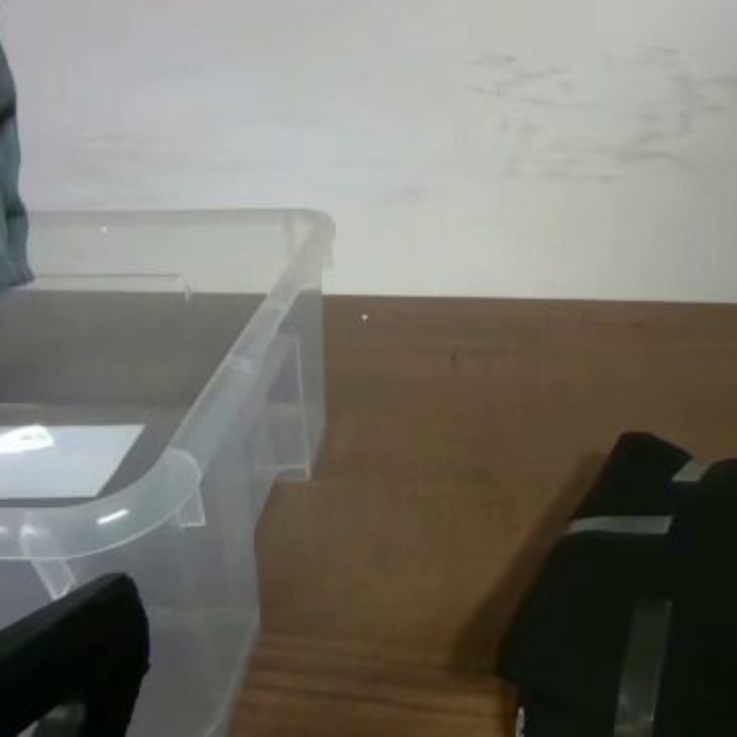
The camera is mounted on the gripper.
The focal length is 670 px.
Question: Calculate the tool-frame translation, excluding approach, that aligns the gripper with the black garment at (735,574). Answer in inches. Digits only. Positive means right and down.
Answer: [4.2, 4.4]

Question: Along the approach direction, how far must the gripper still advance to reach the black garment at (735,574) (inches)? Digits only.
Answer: 5.2

